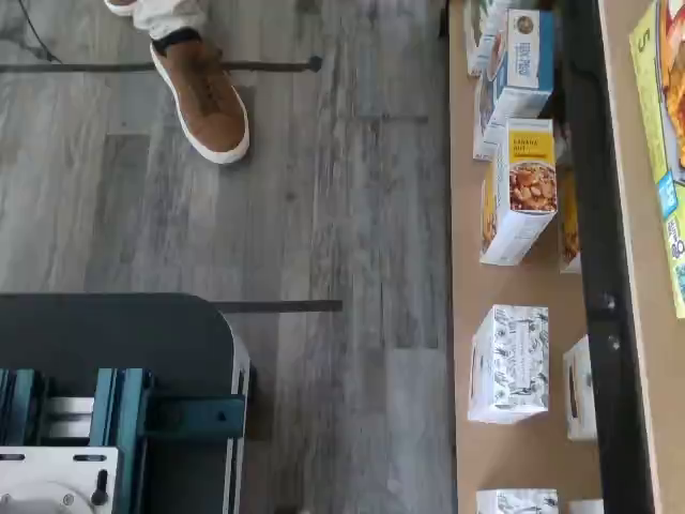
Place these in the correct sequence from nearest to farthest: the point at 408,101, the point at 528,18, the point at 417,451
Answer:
1. the point at 528,18
2. the point at 417,451
3. the point at 408,101

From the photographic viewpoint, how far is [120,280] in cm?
106.0

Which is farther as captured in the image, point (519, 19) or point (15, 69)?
point (15, 69)

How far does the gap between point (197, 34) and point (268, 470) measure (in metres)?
0.73

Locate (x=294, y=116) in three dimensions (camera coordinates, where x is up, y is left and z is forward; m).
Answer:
(0.265, 0.099, 1.123)

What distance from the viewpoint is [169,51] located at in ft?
3.59

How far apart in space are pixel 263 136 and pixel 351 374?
0.44 m

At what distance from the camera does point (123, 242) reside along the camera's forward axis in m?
1.08

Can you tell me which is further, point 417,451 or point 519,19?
point 417,451

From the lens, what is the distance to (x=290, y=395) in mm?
992

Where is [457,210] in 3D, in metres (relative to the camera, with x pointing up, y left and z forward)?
(0.086, -0.156, 0.950)

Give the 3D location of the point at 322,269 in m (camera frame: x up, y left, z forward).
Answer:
(-0.001, 0.047, 1.043)

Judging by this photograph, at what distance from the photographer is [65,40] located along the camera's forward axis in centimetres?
119.4

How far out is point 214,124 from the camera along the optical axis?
1.06 metres

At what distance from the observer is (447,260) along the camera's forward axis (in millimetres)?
1032

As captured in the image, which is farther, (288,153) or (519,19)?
(288,153)

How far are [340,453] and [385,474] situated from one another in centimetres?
7.3

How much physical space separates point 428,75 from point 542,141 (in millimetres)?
405

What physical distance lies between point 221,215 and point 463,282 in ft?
1.39

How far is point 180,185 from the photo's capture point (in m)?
1.10

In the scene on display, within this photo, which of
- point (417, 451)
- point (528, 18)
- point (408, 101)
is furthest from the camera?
point (408, 101)

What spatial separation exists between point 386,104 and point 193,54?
338 mm

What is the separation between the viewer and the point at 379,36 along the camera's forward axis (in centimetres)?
115.8
